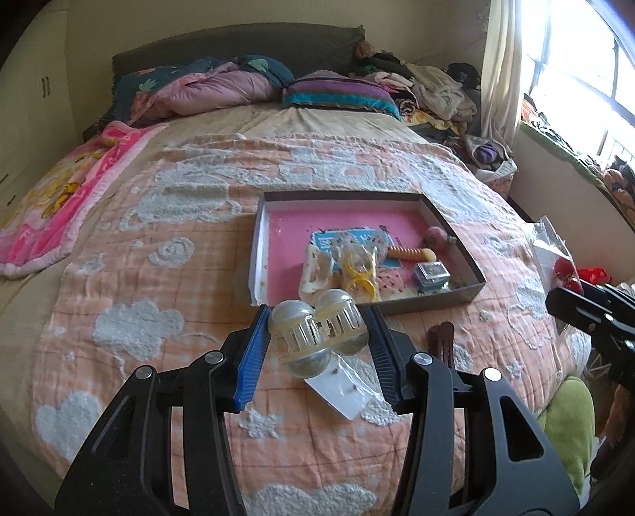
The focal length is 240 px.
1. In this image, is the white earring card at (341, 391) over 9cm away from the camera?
Yes.
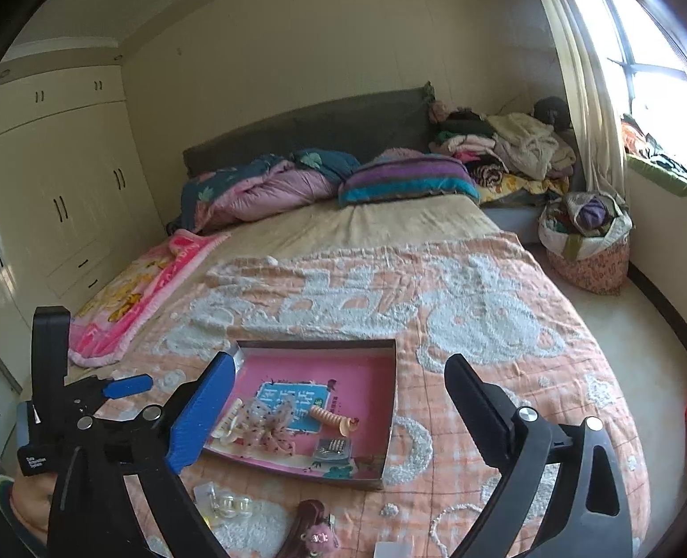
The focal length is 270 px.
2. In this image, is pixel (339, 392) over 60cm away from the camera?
No.
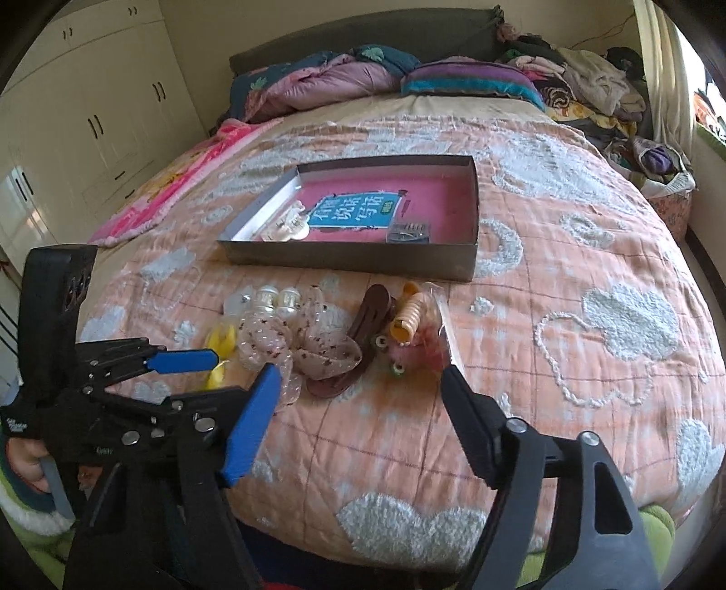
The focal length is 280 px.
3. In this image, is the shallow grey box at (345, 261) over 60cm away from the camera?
No.
